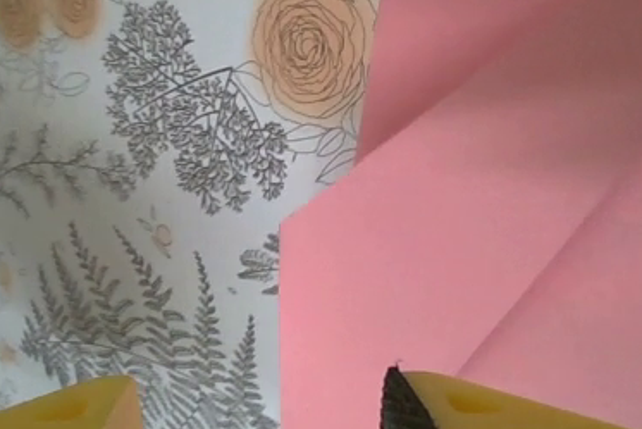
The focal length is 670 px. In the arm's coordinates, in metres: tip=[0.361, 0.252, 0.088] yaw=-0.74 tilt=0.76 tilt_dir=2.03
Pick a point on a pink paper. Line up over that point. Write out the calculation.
Pink paper: at (500, 173)
Spot straight below the gripper: (483, 259)
Error right in the picture ≈ 0.002 m
Error up in the picture ≈ 0.020 m
Picture right, in the arm's axes = (cos(yaw), sin(yaw)) = (cos(-0.74), sin(-0.74)) = (0.738, -0.674)
Picture up, in the arm's axes = (-sin(yaw), cos(yaw)) = (0.674, 0.738)
Move = error right × picture right + error up × picture up = 0.002 × (0.738, -0.674) + 0.020 × (0.674, 0.738) = (0.015, 0.013) m
New position = tip + move = (0.361, 0.252) + (0.015, 0.013) = (0.376, 0.265) m
Length of the move = √(0.015² + 0.013²) = 0.01985 m
Lined up already (within 0.02 m)? 0.01985 < 0.02, so yes
